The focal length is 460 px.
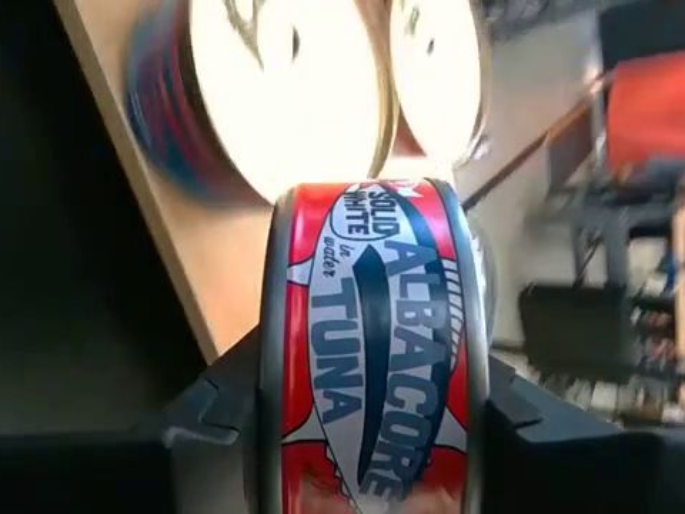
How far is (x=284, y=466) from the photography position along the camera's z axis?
0.069 meters

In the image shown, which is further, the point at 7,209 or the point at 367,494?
the point at 7,209

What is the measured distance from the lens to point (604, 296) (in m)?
2.868

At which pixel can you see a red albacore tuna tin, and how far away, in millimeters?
(370, 286), 74 millimeters

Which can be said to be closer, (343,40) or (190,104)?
(190,104)

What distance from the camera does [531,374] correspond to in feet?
10.890

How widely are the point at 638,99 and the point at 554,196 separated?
1.120 m

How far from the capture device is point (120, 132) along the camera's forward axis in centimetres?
13.5

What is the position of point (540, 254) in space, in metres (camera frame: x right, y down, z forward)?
(1.354, -0.014, 3.303)

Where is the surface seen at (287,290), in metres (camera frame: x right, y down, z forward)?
(-0.009, 0.005, 0.075)

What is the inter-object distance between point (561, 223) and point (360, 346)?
349.5cm

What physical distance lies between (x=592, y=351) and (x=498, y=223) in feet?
3.416

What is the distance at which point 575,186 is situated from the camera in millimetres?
3751

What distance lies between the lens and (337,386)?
2.74 inches

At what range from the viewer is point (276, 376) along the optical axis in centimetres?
7.0

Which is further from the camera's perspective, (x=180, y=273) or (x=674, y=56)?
(x=674, y=56)

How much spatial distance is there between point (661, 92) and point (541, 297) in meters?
1.961

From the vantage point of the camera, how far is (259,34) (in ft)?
0.398
